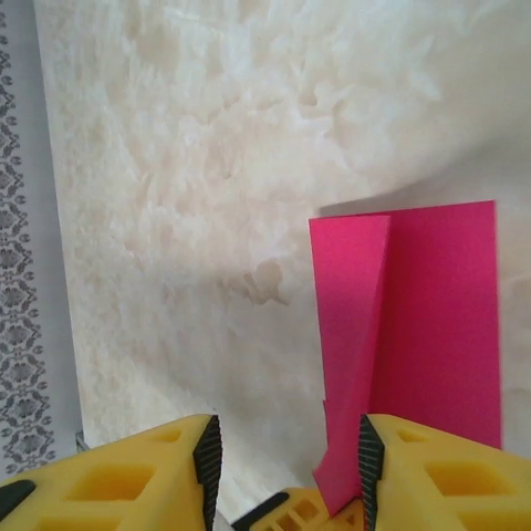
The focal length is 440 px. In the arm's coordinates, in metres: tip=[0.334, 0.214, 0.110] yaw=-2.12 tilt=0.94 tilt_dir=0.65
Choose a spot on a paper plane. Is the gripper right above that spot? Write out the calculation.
Paper plane: at (426, 321)
Spot straight below the gripper: (512, 339)
Gap right in the picture ~ -0.035 m
Gap up in the picture ~ 0.000 m
Picture right, in the arm's axes = (cos(yaw), sin(yaw)) = (cos(-2.12), sin(-2.12)) = (-0.522, -0.853)
Picture up, in the arm's axes = (-sin(yaw), cos(yaw)) = (0.853, -0.522)
Move = gap right * picture right + gap up * picture up = -0.035 * (-0.522, -0.853) + 0.000 * (0.853, -0.522) = (0.018, 0.030) m
New position = tip + move = (0.334, 0.214) + (0.018, 0.030) = (0.352, 0.244) m
Distance to move = sqrt(0.018**2 + 0.030**2) = 0.035 m
Lined up (within 0.02 m)? 0.035 >= 0.02, so no
